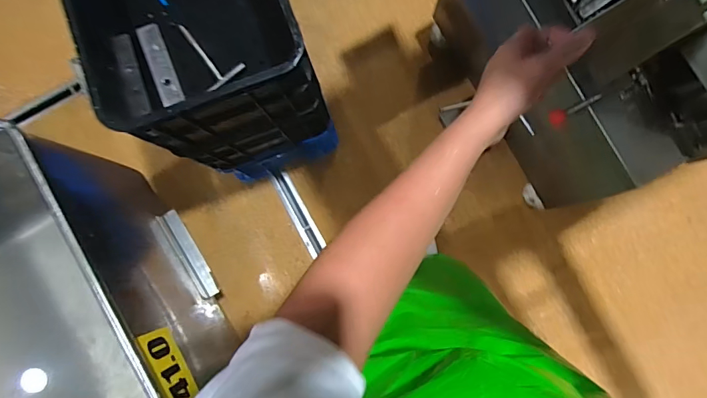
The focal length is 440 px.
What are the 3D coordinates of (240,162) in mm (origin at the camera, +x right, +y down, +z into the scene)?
(-323, -104, 1252)

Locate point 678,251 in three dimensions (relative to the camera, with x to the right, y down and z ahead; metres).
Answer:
(1.003, 0.164, 1.353)

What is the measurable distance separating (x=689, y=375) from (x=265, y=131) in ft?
4.724

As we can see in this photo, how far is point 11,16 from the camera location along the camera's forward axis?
1.399 meters

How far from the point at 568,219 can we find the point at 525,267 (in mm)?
200

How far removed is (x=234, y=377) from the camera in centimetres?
24.1

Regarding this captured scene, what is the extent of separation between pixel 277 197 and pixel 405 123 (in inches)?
18.77

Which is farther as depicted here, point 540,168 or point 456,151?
point 540,168

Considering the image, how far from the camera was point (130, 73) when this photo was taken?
2.846 ft

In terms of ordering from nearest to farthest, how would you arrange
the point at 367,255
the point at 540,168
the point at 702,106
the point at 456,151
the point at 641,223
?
the point at 367,255, the point at 456,151, the point at 702,106, the point at 540,168, the point at 641,223

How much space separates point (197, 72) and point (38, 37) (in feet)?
2.953

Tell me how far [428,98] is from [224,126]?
731mm

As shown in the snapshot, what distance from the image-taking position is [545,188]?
49.56 inches

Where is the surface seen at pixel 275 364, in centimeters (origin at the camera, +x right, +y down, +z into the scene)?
(-4.3, 9.2, 24.4)

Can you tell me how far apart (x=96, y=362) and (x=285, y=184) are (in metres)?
0.695

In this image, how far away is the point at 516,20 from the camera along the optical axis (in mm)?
999

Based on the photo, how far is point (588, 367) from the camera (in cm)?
135.8

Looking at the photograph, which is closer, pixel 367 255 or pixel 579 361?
pixel 367 255

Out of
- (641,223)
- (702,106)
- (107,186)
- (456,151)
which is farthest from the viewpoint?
(641,223)

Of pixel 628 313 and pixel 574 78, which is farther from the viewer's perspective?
pixel 628 313

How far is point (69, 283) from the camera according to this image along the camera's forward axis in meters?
1.130

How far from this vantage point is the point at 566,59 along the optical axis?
0.394 meters

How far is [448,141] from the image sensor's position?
1.228ft
